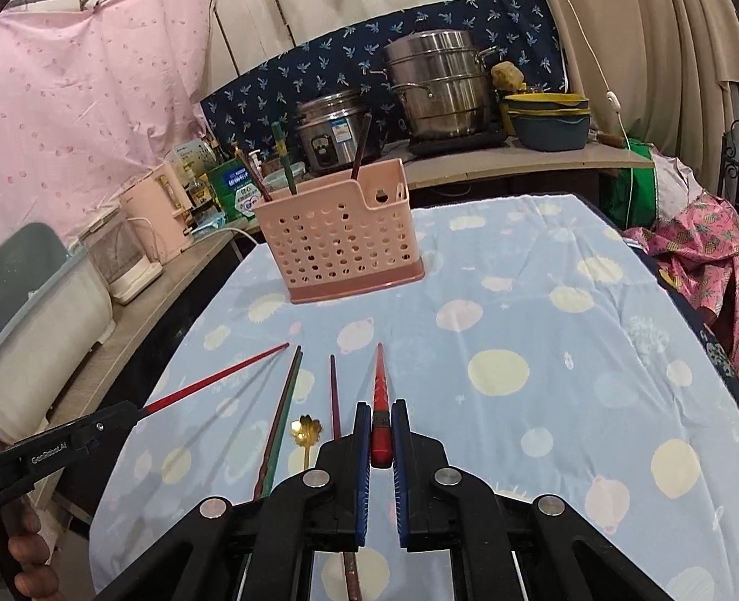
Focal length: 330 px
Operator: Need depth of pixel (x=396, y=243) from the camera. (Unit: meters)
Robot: 0.399 m
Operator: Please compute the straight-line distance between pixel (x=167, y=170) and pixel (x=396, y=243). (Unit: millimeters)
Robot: 695 mm
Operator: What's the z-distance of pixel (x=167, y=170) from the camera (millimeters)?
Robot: 706 mm
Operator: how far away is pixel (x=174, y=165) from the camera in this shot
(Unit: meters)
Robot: 1.084 m
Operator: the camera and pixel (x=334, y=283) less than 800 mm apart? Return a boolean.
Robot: True
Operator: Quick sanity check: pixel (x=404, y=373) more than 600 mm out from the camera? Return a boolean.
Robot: False
